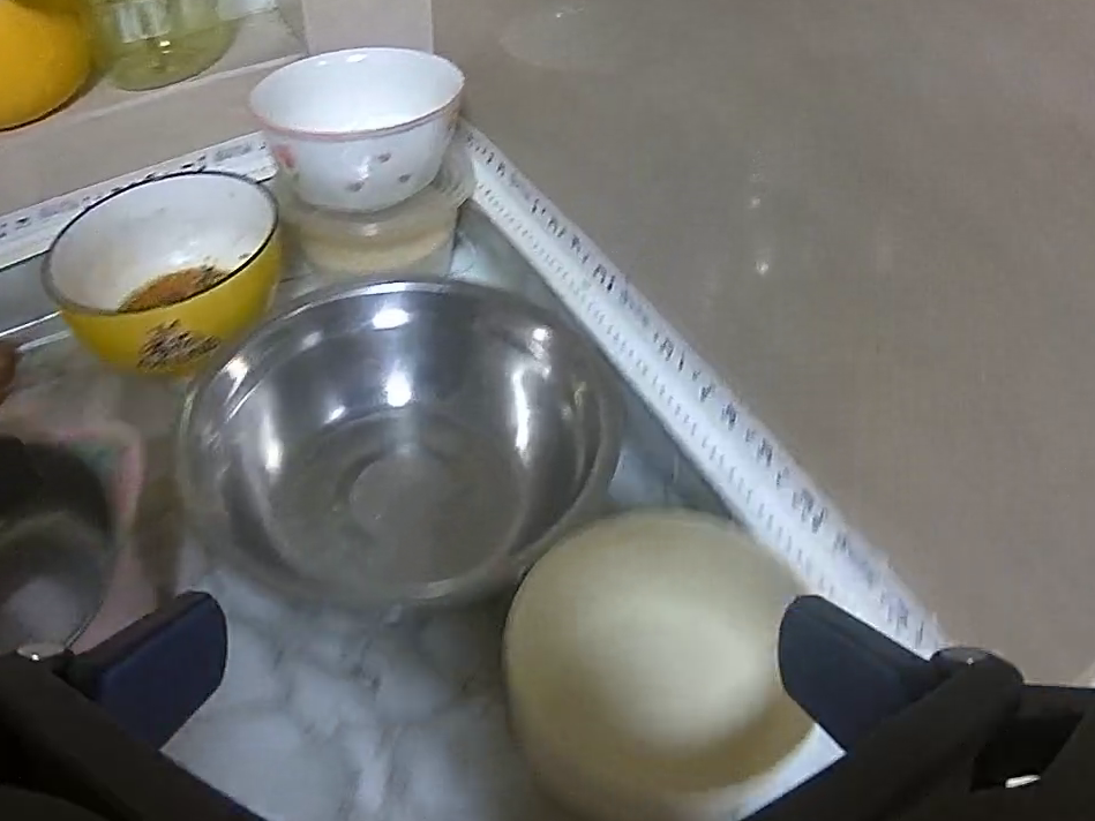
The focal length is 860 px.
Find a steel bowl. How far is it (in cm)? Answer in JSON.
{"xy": [398, 429], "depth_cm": 41.7}
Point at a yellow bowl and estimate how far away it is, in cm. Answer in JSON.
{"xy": [164, 273], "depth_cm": 47.7}
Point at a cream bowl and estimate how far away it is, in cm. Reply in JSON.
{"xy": [658, 654], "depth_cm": 32.8}
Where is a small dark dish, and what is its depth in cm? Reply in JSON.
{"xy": [5, 579], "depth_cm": 30.9}
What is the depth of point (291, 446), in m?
0.405
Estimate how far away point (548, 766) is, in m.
0.256
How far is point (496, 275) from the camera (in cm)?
48.2
